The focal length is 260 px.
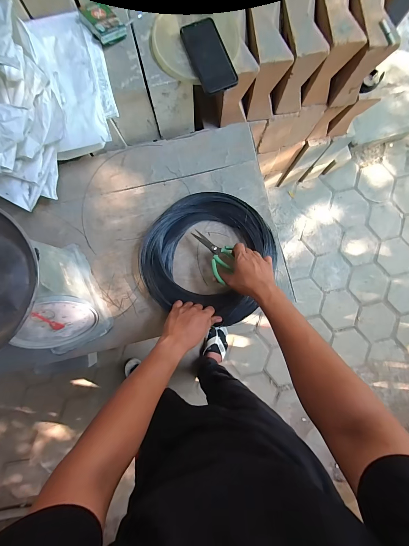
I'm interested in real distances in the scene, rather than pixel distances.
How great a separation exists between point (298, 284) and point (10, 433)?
5.505 feet

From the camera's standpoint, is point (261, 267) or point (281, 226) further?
point (281, 226)

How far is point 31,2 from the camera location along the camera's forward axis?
551 mm

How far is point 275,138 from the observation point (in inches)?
35.98

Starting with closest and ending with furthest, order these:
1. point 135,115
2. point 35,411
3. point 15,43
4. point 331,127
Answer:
point 15,43
point 135,115
point 331,127
point 35,411

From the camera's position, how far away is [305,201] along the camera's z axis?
141.5 centimetres

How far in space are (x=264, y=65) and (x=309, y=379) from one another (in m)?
0.67

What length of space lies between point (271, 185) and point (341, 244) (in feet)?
1.63

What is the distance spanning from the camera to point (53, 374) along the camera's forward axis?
1.30 m

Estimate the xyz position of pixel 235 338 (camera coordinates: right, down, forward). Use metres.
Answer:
(0.160, 0.339, 1.351)

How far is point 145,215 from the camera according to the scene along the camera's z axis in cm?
69.9

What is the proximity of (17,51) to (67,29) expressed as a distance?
0.15 m

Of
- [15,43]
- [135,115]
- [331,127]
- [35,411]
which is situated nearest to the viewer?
[15,43]

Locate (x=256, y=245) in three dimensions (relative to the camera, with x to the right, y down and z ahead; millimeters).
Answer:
(128, -69, 646)

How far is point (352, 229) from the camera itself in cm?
144.2

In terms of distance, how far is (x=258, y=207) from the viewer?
2.270ft

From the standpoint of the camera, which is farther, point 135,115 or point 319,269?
point 319,269

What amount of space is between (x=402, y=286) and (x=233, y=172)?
1.28m

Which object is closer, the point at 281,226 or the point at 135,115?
the point at 135,115

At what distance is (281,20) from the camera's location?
629mm

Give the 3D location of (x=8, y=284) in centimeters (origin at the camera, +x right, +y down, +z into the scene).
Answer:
(-32.8, 2.0, 43.7)

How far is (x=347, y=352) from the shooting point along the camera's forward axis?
138.5 cm

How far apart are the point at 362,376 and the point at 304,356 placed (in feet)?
4.25
